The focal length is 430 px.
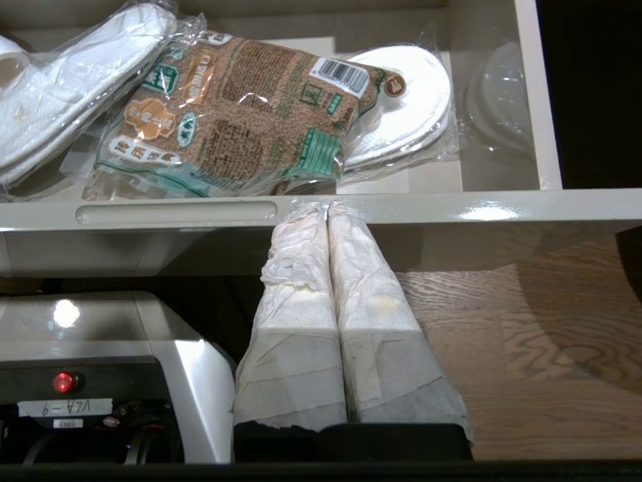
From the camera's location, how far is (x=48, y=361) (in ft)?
1.818

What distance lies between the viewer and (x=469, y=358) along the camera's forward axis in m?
0.813

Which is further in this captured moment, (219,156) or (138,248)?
(219,156)

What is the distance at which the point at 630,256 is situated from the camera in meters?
0.872

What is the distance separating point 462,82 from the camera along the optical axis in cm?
46.1

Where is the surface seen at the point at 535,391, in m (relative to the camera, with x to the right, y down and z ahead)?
(0.389, 0.274, 0.807)

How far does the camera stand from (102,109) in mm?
427

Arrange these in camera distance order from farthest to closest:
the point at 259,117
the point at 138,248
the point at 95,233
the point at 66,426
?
the point at 66,426 > the point at 259,117 > the point at 138,248 > the point at 95,233

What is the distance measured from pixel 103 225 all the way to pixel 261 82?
0.750 feet

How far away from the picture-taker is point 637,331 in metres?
0.846

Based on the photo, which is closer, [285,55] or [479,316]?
[285,55]

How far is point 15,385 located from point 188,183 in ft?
1.348

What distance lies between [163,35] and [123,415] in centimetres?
47.4

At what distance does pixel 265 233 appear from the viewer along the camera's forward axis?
26.0cm

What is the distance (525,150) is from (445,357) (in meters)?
0.563

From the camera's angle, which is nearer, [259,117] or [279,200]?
[279,200]

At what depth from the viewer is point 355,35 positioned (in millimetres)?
509

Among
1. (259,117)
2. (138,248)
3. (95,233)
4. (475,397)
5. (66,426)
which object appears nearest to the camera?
(95,233)

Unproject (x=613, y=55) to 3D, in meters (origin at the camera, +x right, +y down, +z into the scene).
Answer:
(0.625, -0.397, 0.963)

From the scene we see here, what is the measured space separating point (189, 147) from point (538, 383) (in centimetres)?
74.4

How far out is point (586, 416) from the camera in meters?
0.804

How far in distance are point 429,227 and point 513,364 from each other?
0.677 m

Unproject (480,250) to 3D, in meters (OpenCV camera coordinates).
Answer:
(0.112, 0.006, 0.313)
